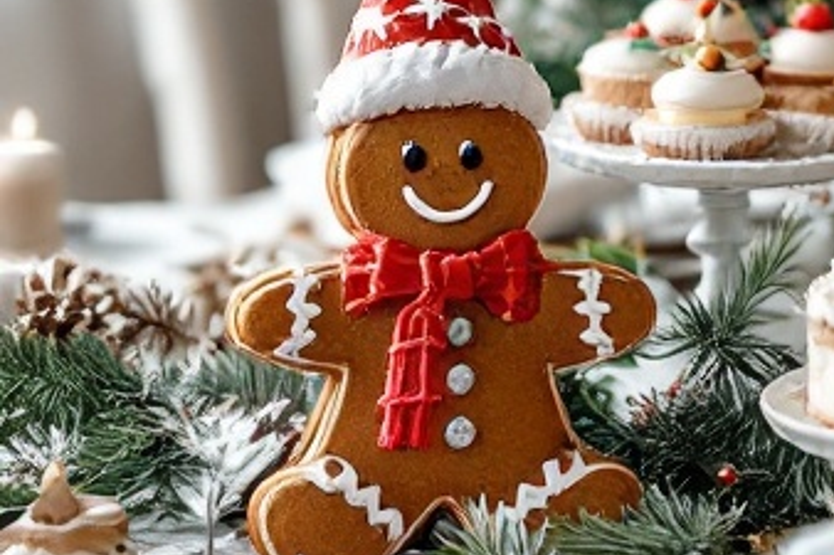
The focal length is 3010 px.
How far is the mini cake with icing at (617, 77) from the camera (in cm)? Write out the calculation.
Endpoints: (642, 23), (584, 140)
Actual size ≈ 6.3 cm
Apparent size = sqrt((642 - 584)^2 + (140 - 23)^2) = 131 px
Distance = focal length * actual size / apparent size = 3010 * 6.3 / 131 = 144.8 cm
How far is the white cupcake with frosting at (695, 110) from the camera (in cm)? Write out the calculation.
Endpoints: (631, 125), (776, 125)
Actual size ≈ 6.8 cm
Apparent size = 776 - 631 = 145 px
Distance = focal length * actual size / apparent size = 3010 * 6.8 / 145 = 141.2 cm
